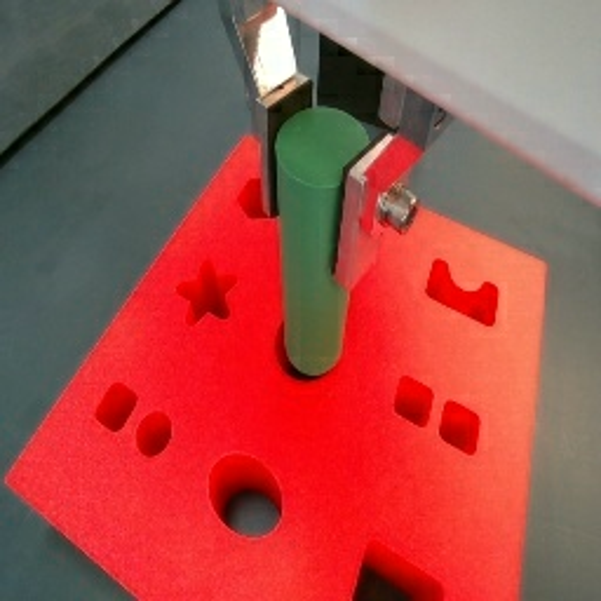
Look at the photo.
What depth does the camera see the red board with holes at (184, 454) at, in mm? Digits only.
181
